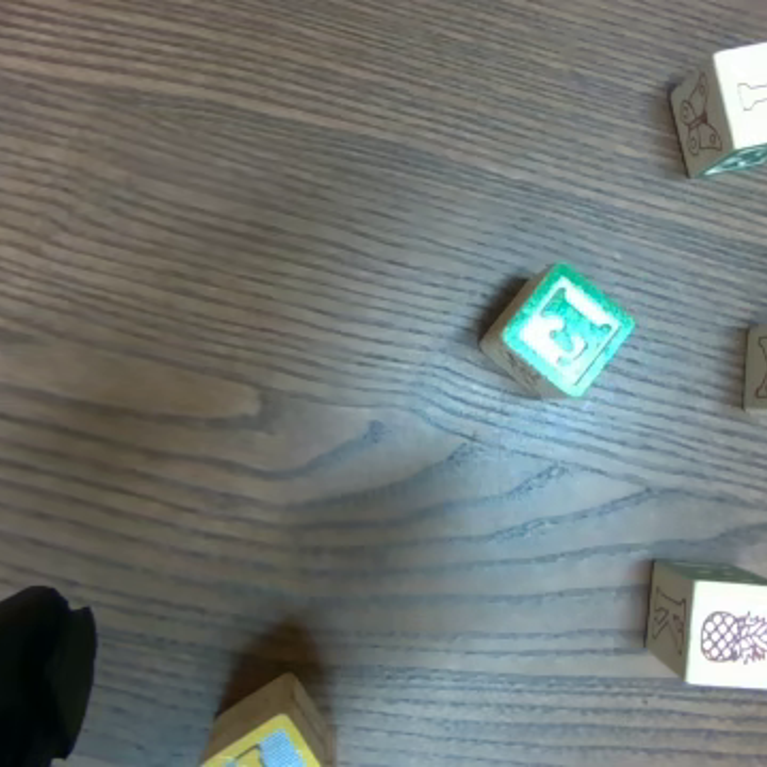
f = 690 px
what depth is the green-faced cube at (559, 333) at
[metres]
0.202 m
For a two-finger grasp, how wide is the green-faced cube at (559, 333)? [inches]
1.3 in
